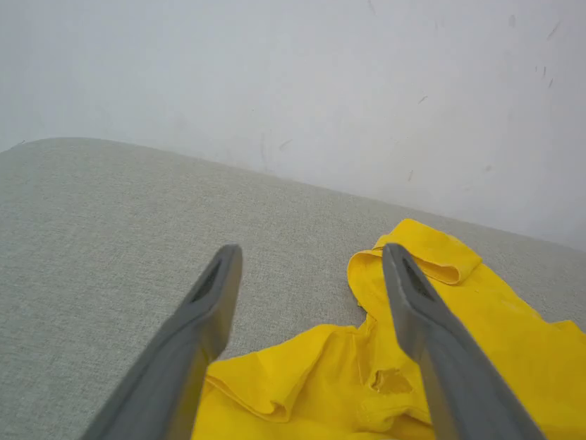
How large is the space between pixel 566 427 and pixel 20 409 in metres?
0.288

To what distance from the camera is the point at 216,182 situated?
1.362ft

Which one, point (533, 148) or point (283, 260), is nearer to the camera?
point (283, 260)

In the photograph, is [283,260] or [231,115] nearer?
[283,260]

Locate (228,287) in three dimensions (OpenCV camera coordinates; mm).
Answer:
(-16, 17, 90)

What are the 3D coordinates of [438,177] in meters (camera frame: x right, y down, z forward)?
(0.251, -0.072, 0.584)

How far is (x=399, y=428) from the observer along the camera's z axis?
0.181m

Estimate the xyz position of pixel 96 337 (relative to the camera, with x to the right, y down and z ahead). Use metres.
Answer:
(-0.117, 0.070, 0.221)

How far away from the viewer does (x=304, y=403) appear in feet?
0.629

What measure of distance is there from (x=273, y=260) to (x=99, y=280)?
126mm

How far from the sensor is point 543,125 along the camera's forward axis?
510 millimetres

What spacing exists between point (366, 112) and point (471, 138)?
0.177 metres

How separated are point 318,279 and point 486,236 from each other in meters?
0.257

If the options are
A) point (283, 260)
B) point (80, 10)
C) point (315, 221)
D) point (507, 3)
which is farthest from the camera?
point (80, 10)

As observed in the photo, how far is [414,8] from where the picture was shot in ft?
1.487

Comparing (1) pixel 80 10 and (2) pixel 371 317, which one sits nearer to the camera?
(2) pixel 371 317

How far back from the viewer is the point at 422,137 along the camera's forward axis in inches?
21.67

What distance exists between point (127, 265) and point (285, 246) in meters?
0.125

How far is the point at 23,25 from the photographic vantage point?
21.50 inches

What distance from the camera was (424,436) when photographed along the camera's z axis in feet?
0.607

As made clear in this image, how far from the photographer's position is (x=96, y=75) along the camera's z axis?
0.574 m

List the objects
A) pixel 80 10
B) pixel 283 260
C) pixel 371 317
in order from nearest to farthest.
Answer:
pixel 371 317, pixel 283 260, pixel 80 10

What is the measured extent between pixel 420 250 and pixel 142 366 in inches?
10.06
